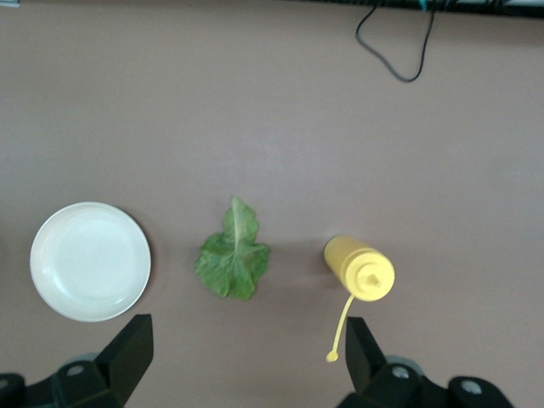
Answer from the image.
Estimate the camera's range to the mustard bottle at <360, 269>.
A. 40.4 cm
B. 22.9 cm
A
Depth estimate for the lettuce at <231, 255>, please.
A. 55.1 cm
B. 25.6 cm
A
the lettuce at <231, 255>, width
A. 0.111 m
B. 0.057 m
A
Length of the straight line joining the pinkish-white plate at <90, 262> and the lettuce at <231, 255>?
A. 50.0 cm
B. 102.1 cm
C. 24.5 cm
C
